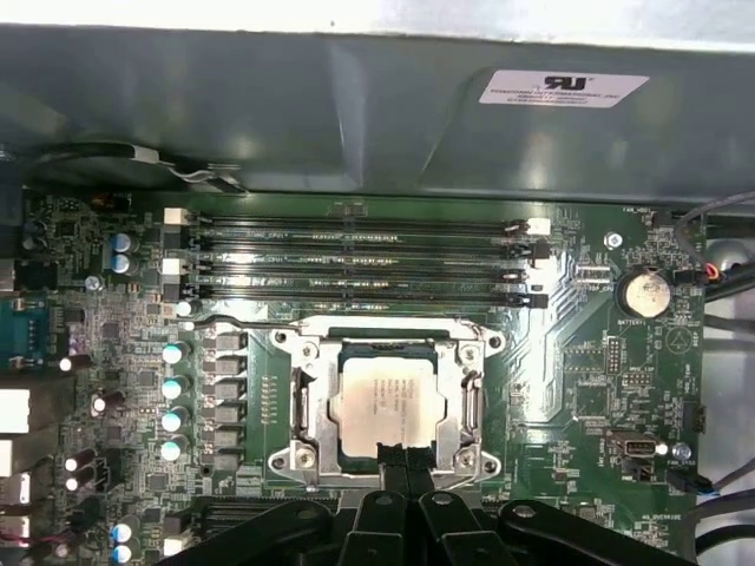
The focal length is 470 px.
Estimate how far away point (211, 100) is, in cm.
11.3
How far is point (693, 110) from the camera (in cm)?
10.6
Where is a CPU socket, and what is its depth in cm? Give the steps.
Location: (375, 380)
Edge pixels: (291, 401), (482, 405)
Size in the image = √((482 − 291)² + (405 − 401)²) = 191 px
True size ≈ 8.3 cm
Depth = focal length × true size ÷ size in the image = 470 × 8.3 ÷ 191 = 20.4 cm
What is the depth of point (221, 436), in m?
0.200
